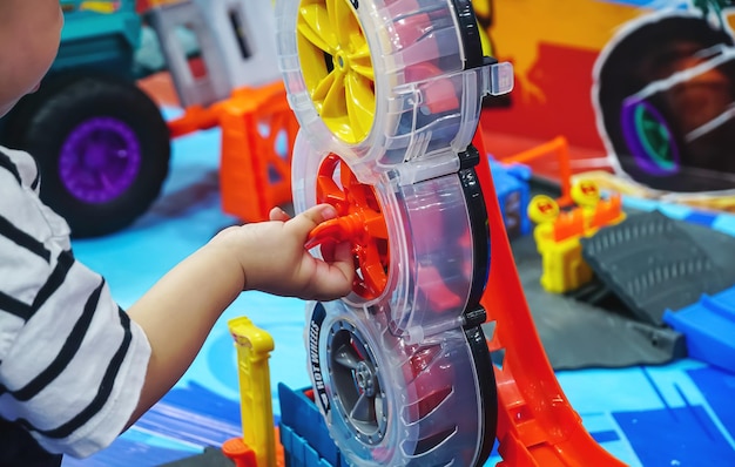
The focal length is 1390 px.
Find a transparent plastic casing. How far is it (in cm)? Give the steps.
Pixel: (411, 246)
Endpoints: (301, 132), (460, 324)
Span in the image = sqrt((460 - 301)**2 + (324 - 132)**2) = 249 px
Actual span ~ 15.5 cm
Depth = focal length * actual span / span in the image = 1390 * 15.5 / 249 = 86.5 cm
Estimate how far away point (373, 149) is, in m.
0.850
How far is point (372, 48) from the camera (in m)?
0.827
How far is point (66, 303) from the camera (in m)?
0.714
